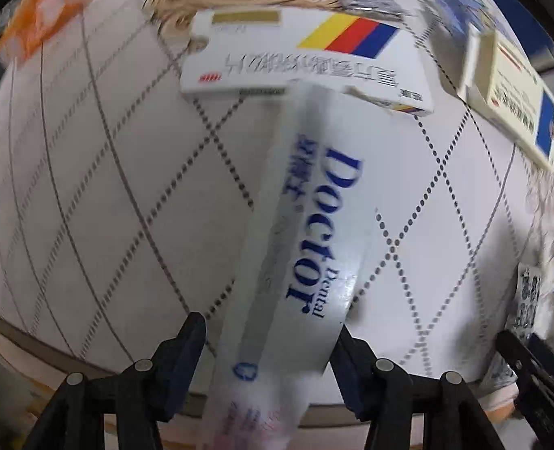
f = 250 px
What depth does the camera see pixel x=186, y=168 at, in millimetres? Roughly 161 millimetres from the viewpoint.
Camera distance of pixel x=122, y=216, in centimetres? Approximately 16.0 centimetres.
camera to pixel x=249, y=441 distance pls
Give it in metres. The camera is 0.083 metres from pixel x=249, y=441.
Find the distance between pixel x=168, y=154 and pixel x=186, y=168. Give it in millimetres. Roughly 19 millimetres in a straight line.
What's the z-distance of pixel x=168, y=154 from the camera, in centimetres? Approximately 16.1 centimetres.
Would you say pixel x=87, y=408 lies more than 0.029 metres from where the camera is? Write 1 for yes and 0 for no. 1
